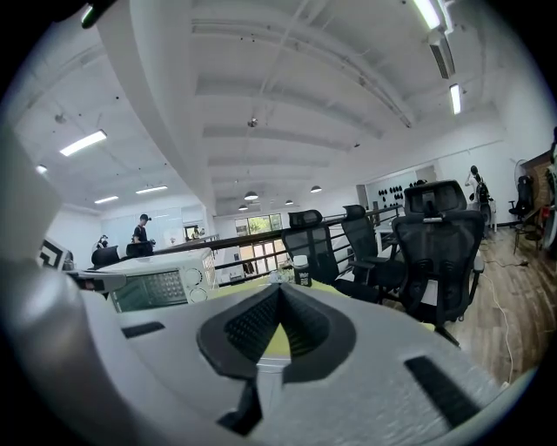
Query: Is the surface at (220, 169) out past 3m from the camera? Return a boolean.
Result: True
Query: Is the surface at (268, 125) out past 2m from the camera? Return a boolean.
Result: True
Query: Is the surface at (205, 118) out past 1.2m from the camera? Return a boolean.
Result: True
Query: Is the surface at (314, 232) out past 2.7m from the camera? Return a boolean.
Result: False
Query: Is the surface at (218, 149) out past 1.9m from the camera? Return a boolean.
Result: True
